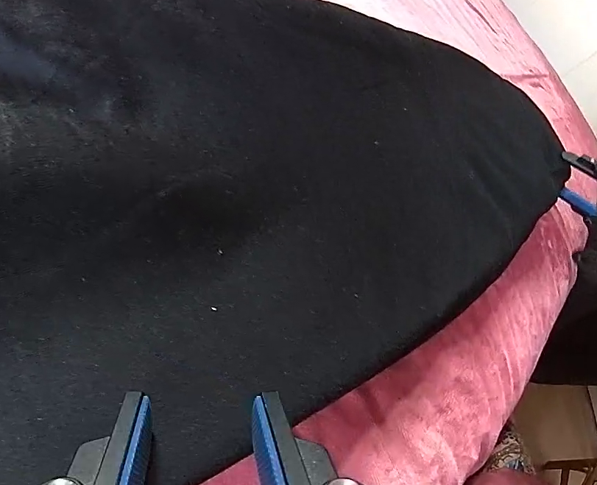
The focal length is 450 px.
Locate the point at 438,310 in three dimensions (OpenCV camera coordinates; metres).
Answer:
(0.070, 0.032, 0.215)

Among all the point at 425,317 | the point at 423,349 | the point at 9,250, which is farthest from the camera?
the point at 423,349

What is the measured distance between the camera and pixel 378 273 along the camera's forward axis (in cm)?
20.0

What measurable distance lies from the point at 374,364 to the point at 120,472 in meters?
0.122

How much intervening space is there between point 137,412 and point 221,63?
157 mm

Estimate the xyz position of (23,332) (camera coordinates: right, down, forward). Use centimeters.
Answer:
(-8.1, 2.6, 11.5)

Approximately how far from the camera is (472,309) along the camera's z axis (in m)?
0.298

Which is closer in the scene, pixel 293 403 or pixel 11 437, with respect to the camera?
pixel 11 437

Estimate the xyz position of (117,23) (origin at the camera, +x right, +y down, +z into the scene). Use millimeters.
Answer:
(-73, -97, 169)

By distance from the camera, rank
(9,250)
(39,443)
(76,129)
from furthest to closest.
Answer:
(76,129), (9,250), (39,443)

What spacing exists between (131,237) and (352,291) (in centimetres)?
9.2

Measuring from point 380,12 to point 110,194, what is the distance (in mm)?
371

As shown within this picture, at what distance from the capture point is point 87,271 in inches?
5.26

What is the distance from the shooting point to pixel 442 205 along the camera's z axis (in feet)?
0.821

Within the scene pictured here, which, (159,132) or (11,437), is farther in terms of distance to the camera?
(159,132)

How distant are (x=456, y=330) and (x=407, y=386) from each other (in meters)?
0.063

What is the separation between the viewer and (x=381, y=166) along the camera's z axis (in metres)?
0.232

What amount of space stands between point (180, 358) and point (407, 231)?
5.26 inches

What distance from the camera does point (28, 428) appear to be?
101 millimetres

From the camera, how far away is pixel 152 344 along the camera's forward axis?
0.134m

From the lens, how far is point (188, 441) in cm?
12.4

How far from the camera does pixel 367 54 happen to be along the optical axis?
26.5 centimetres

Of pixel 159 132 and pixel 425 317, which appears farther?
pixel 425 317
